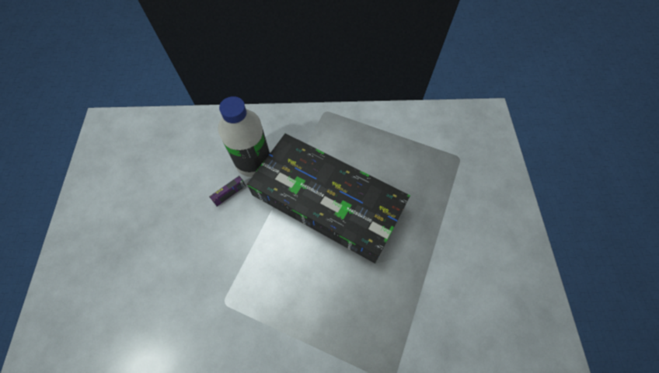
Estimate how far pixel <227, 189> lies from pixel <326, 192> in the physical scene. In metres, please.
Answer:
0.14 m
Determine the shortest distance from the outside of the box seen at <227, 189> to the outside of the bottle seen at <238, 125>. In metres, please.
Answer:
0.01 m
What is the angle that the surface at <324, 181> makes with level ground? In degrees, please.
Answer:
0 deg
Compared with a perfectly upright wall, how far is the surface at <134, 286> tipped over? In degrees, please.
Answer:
90 deg
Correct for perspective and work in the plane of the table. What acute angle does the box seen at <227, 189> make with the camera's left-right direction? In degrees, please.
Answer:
41 deg
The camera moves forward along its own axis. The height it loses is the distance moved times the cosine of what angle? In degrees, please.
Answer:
25 deg
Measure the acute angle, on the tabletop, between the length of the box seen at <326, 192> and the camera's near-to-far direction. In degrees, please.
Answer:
60 deg
